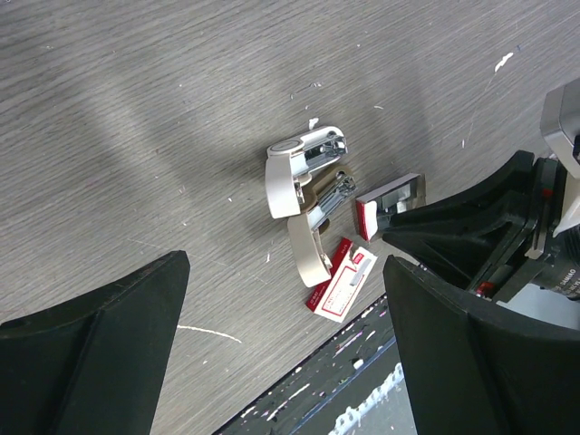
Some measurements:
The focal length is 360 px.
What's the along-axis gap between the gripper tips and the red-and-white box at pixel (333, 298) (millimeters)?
About 58 millimeters.
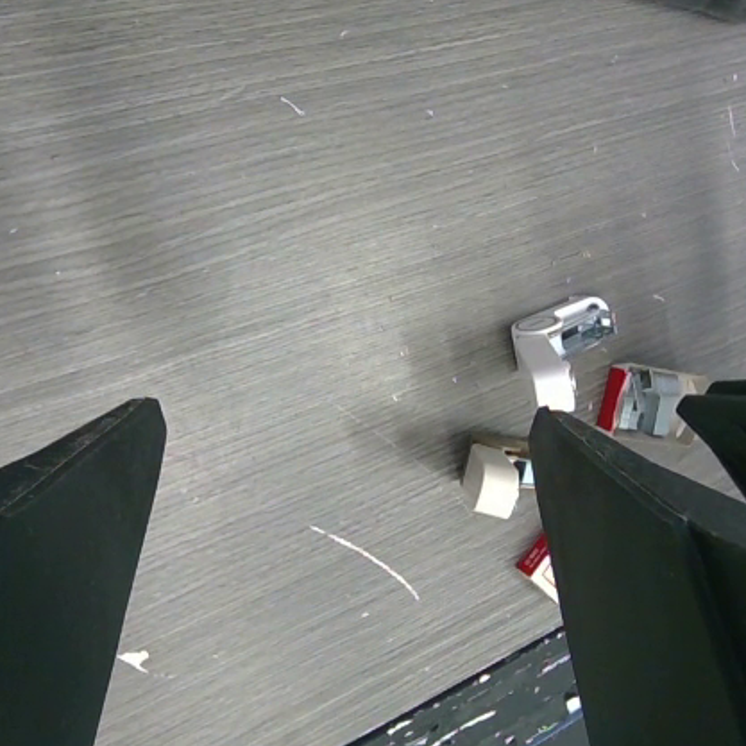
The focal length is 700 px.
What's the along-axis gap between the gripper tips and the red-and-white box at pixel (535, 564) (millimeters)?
About 66 millimeters.
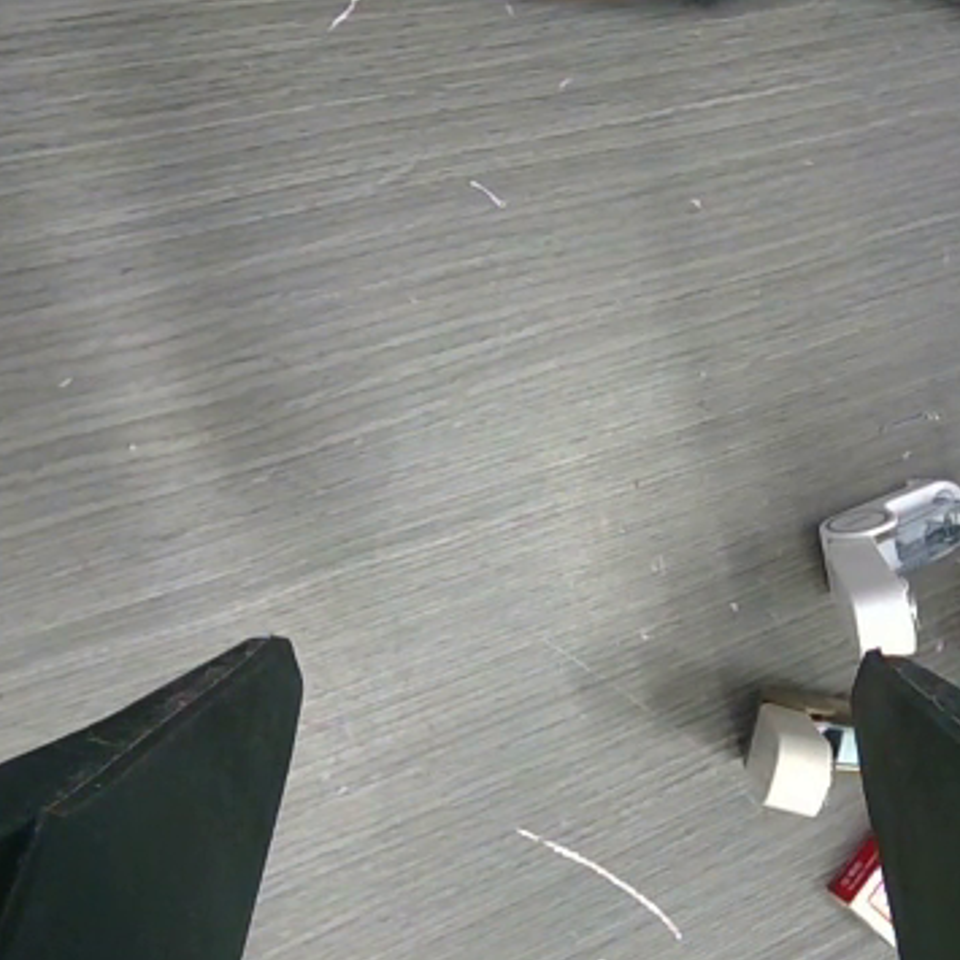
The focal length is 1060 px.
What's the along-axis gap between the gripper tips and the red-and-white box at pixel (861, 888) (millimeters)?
About 65 millimeters.
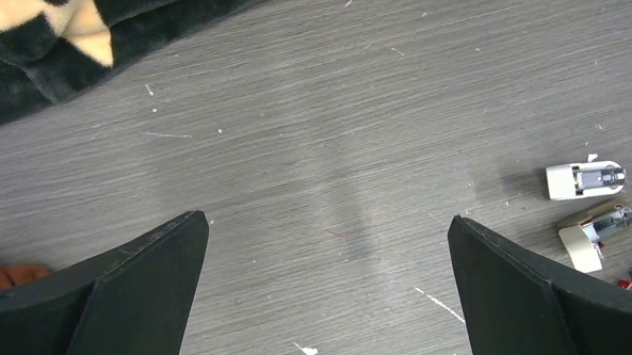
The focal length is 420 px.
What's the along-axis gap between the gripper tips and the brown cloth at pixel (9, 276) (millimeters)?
About 50 millimeters.
